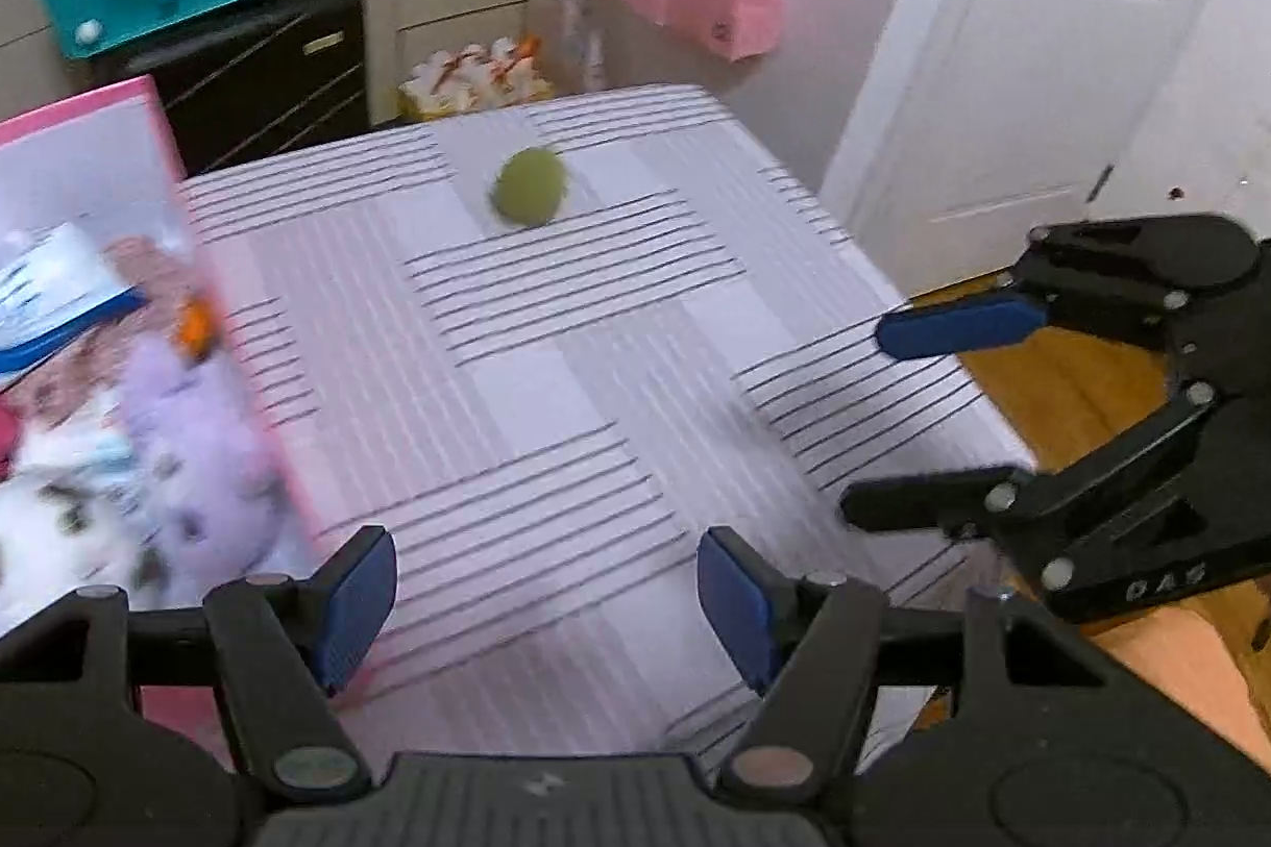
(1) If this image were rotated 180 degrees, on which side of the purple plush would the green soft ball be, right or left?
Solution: left
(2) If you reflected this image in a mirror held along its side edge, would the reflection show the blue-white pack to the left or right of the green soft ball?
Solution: right
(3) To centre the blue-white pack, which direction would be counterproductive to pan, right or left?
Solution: right
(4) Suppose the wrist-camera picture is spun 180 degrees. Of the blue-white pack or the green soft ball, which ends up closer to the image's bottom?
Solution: the green soft ball
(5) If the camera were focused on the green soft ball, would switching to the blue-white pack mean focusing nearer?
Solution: yes
